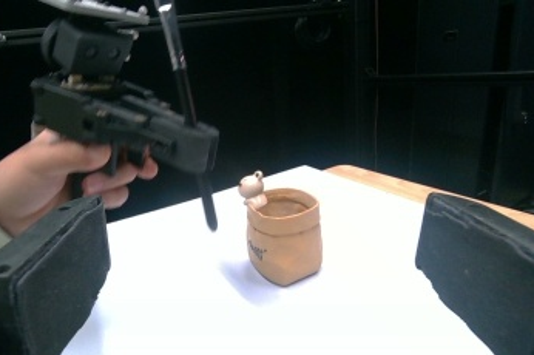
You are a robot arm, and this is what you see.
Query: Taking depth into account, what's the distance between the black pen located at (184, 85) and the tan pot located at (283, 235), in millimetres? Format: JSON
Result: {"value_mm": 174}
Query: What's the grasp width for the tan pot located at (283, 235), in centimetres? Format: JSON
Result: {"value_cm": 7}
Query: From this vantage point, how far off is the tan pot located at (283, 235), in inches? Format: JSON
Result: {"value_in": 12}
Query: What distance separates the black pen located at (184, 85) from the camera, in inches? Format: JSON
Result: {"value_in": 8}
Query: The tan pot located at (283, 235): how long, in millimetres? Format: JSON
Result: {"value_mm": 105}
